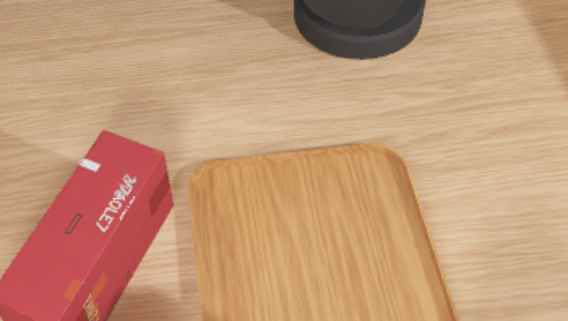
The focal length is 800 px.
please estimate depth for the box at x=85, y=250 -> ~63.9 cm
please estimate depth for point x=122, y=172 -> ~68.2 cm
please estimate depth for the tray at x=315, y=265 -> ~73.4 cm
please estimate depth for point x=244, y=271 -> ~72.8 cm
